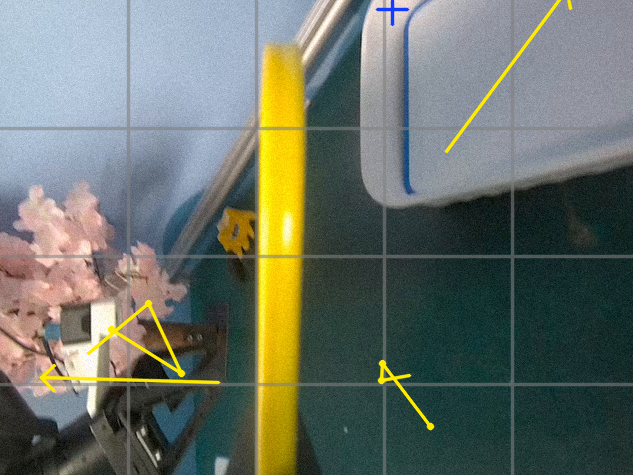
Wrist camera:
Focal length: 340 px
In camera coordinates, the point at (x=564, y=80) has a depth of 29cm.
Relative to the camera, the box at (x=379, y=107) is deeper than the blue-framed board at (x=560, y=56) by 10cm.
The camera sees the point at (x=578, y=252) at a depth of 28cm.
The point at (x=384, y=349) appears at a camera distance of 39cm.
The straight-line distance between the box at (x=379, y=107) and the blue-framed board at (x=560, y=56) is 15cm.
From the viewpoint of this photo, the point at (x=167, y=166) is 62cm away.
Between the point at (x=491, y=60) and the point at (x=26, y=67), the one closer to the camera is the point at (x=491, y=60).
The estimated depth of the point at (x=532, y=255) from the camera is 30cm.
